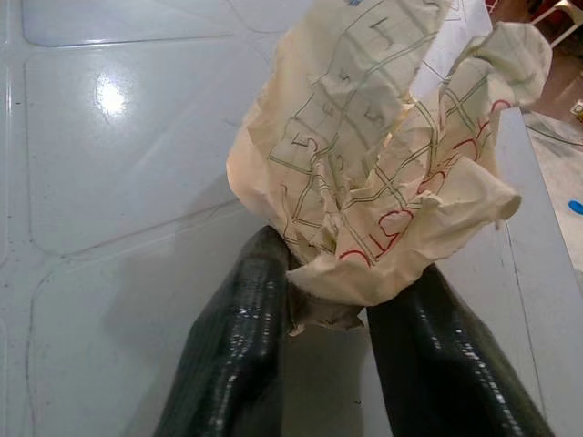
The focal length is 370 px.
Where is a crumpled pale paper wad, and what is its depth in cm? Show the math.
Position in the image: (373, 146)
Opposite edges: (237, 136), (520, 198)
Span in the image = sqrt((520 - 237)^2 + (198 - 136)^2) = 290 px
True span: about 7.0 cm
Depth = focal length * true span / span in the image = 370 * 7.0 / 290 = 8.9 cm
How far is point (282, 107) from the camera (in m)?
0.102
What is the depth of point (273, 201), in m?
0.094
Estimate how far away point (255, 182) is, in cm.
9.7
